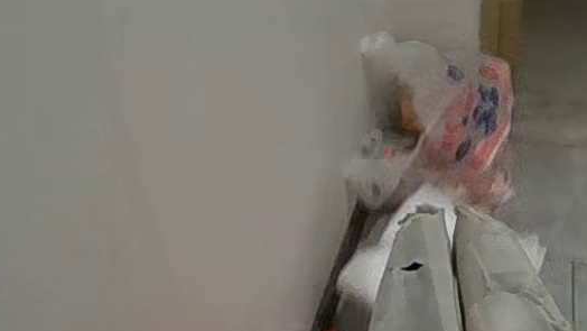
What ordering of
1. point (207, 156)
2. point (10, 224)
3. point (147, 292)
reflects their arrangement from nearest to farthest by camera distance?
point (10, 224)
point (147, 292)
point (207, 156)

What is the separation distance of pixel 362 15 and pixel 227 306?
655mm

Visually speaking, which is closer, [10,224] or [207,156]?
[10,224]

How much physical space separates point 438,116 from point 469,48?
0.287 metres

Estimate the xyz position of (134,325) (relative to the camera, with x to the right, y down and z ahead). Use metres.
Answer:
(-0.116, 0.119, 0.547)

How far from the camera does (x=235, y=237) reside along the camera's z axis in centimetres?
70.0

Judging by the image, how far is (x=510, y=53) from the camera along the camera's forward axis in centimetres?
159.1

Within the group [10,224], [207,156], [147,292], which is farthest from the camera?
[207,156]

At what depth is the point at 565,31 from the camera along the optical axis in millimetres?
1918

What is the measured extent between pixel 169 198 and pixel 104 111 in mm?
113

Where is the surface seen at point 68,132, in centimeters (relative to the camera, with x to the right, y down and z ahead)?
(-13.2, -1.8, 46.1)

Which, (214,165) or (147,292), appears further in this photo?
(214,165)

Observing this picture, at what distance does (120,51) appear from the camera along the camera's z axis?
0.493m

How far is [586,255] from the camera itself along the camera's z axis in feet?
3.755

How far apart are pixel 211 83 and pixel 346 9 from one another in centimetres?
50.6

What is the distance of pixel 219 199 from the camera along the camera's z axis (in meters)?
0.662

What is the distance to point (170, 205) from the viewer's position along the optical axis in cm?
57.9

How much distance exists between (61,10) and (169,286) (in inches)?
9.13

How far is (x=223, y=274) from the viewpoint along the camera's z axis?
2.208 ft

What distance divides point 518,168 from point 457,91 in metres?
0.275

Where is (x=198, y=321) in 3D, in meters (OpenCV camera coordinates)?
(-0.081, 0.135, 0.634)

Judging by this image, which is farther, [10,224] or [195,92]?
[195,92]

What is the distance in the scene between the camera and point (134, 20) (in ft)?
1.677
